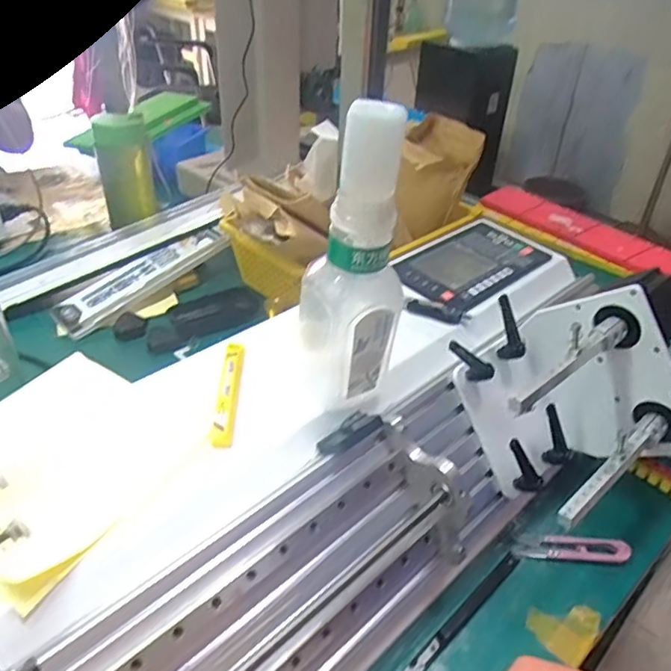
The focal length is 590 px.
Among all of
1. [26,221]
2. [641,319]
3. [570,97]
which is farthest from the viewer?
[570,97]

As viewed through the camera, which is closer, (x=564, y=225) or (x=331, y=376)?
(x=331, y=376)

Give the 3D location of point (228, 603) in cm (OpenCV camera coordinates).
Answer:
(-6.1, 15.3, 33.8)

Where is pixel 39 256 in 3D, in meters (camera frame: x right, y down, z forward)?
(-0.436, -0.116, 0.870)

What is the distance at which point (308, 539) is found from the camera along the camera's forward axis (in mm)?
375

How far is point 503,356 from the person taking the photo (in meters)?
0.503

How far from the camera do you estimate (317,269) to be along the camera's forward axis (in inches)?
15.54

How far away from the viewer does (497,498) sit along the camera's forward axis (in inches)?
19.20

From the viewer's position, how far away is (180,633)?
0.322m

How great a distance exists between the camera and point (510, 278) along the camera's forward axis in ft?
1.937

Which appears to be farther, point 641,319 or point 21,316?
point 21,316

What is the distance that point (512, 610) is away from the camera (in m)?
0.457

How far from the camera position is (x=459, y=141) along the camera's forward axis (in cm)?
73.5

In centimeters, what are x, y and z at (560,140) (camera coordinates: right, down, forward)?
(82.5, -71.2, 216.4)

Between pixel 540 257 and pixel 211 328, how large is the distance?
0.385 meters

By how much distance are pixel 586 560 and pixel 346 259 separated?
0.331 metres

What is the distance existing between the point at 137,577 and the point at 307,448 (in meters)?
0.134

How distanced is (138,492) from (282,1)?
69.3 cm

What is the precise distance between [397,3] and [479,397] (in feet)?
7.340

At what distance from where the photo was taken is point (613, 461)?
16.67 inches

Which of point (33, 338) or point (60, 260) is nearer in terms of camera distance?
point (33, 338)

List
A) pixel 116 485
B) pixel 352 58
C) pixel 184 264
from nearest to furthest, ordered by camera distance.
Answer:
pixel 116 485, pixel 352 58, pixel 184 264

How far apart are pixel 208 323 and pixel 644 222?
1.982 m
